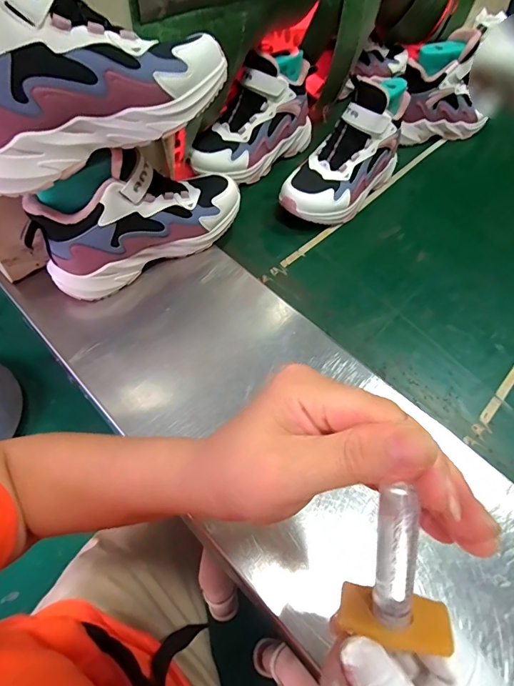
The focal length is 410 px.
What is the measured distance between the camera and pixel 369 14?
2.062 ft

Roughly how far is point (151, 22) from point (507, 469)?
585 millimetres

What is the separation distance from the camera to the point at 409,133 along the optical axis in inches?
28.73

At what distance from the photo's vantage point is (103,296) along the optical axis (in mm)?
479

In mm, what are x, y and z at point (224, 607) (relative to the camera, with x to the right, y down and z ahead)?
(-73, 596, 916)

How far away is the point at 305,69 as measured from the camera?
0.642m

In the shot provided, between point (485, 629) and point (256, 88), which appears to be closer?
point (485, 629)

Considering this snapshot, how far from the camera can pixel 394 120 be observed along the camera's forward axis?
0.599 meters

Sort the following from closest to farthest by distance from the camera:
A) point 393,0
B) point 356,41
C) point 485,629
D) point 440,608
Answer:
point 440,608 < point 485,629 < point 356,41 < point 393,0

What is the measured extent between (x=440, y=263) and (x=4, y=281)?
0.576 metres

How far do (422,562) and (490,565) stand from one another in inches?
2.20

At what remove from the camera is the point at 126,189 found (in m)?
0.413

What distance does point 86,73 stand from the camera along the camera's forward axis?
0.322m

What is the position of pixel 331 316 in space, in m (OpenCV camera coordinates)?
(0.097, -0.035, 0.529)

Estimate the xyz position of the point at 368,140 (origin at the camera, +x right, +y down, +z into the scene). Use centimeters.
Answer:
(15.9, -28.8, 57.9)

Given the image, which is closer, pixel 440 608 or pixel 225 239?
pixel 440 608

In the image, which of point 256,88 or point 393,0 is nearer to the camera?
point 256,88

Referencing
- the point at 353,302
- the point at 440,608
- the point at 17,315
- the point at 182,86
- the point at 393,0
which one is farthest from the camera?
the point at 17,315

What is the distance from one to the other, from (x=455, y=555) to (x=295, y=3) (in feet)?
2.188

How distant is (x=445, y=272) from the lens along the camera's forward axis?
0.574 m

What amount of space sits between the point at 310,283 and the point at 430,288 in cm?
16.6

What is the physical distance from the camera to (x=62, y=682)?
0.723 feet

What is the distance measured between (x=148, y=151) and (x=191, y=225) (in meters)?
0.106
